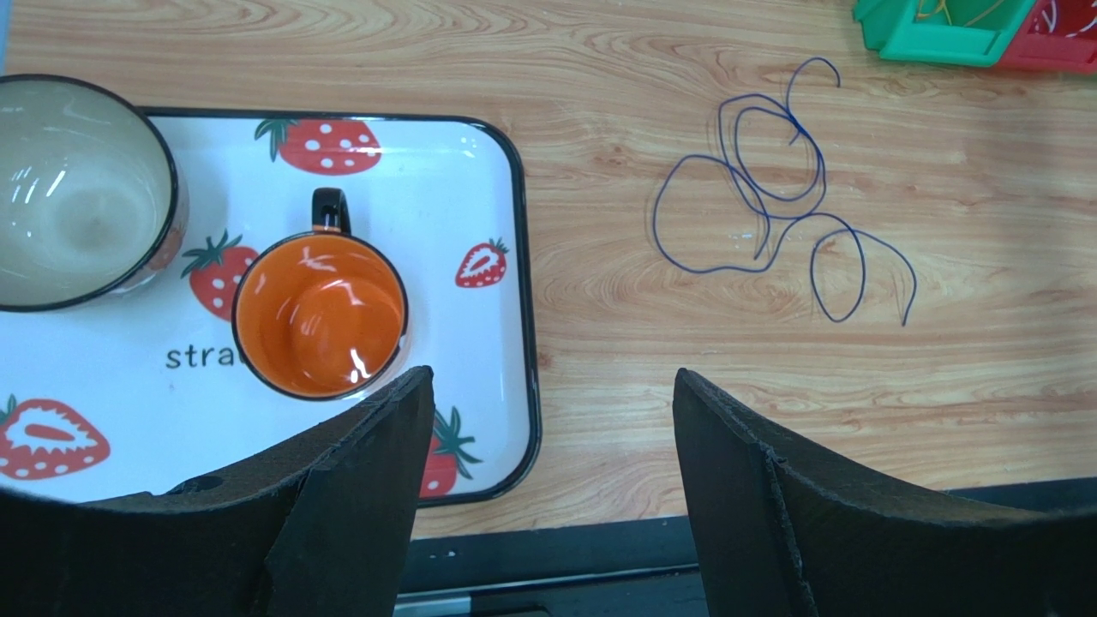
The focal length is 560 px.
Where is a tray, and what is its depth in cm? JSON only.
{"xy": [502, 334], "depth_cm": 39.0}
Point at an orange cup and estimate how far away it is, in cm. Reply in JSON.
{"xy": [322, 315], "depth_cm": 36.2}
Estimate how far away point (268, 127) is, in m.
0.38
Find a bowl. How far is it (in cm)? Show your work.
Position in the image: (70, 194)
Endpoints: (88, 84), (88, 298)
Size in pixels = 298 - 84 = 214 px
True size ≈ 12.0 cm
Distance = focal length · true size / size in pixels = 560 · 12.0 / 214 = 31.4 cm
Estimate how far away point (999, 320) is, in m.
0.49
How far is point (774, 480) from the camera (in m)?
0.08
